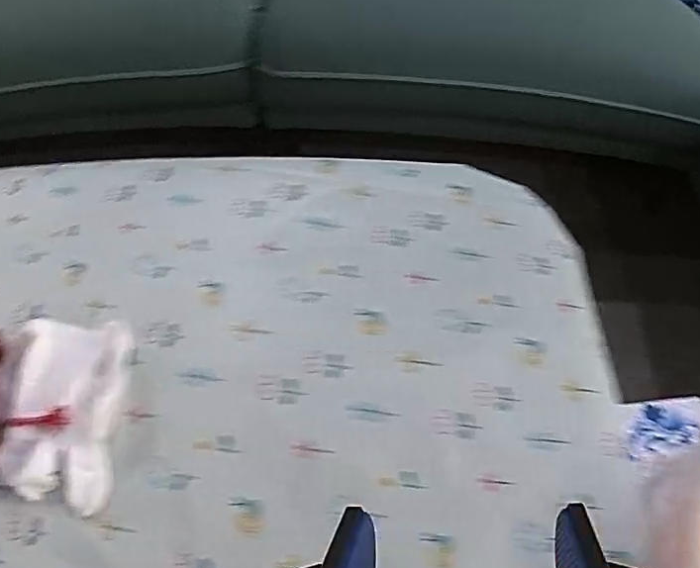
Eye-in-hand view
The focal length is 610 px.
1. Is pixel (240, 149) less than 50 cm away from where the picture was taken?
no
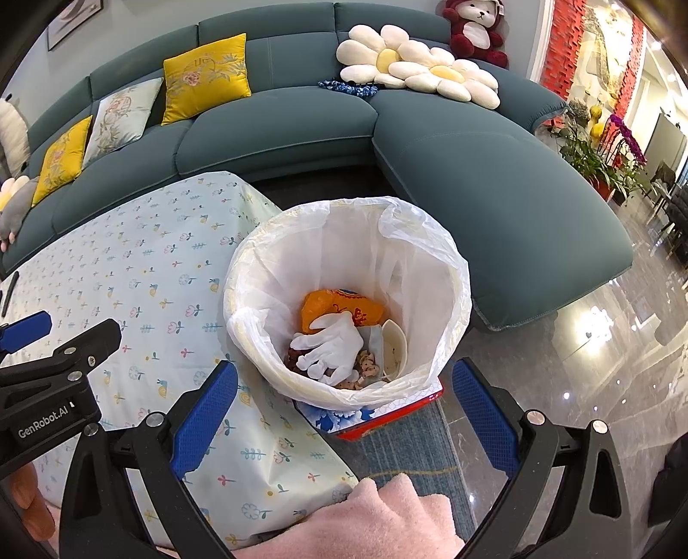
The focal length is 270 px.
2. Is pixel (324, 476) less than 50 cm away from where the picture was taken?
yes
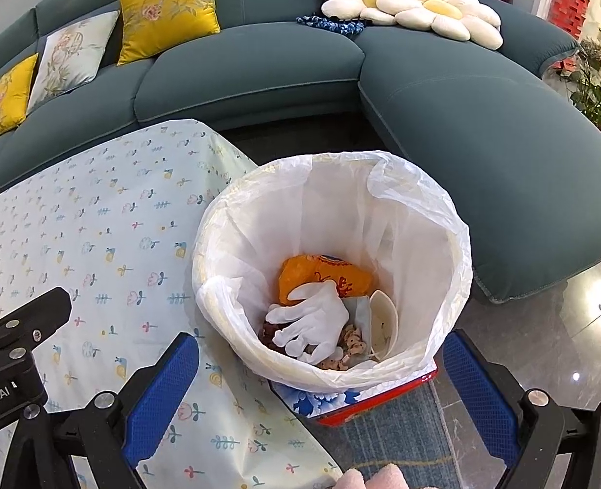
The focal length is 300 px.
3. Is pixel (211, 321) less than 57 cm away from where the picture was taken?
yes
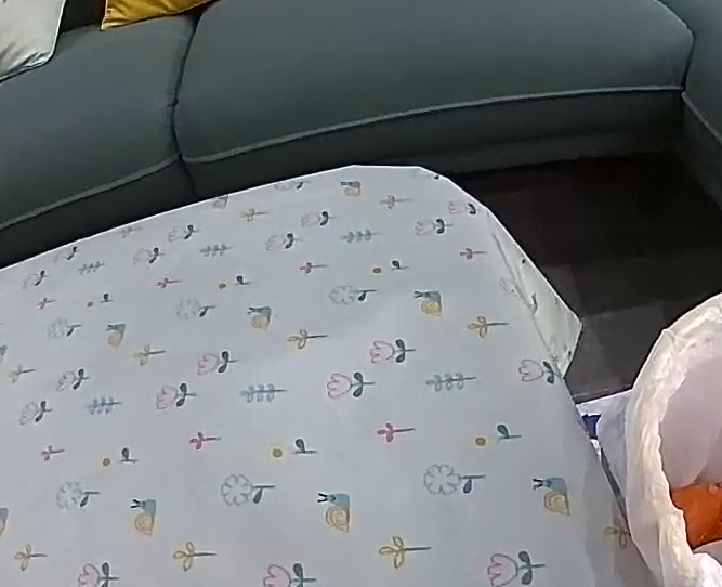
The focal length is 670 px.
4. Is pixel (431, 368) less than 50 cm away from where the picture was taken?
yes
